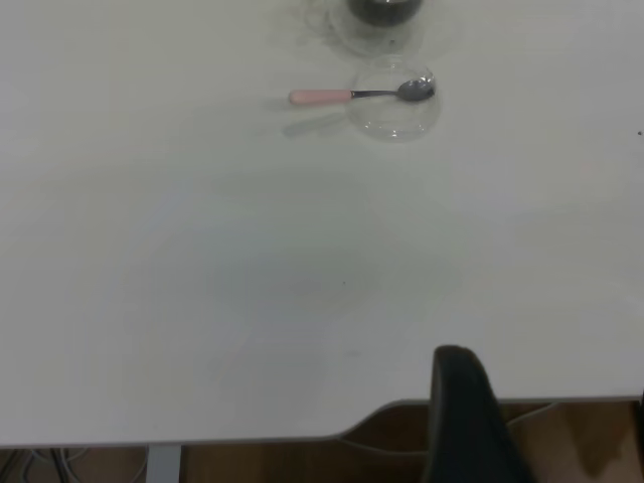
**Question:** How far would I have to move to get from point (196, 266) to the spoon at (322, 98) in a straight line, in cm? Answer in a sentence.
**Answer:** In the real scene, point (196, 266) and the spoon at (322, 98) are separated by 19.9 cm, point to point.

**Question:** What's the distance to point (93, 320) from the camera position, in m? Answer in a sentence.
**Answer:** Along the camera's viewing axis, point (93, 320) is 0.480 m out.

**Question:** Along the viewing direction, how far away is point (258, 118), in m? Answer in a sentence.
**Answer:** The range from the camera to point (258, 118) is 0.565 m.

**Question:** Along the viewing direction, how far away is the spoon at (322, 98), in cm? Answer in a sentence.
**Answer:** Measured from the camera, the spoon at (322, 98) is 57.6 cm away.

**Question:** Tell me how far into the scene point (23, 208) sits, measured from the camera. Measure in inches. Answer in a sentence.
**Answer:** The camera is separated from point (23, 208) by 20.4 in.

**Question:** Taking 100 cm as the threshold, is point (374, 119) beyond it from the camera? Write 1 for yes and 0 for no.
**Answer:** 0

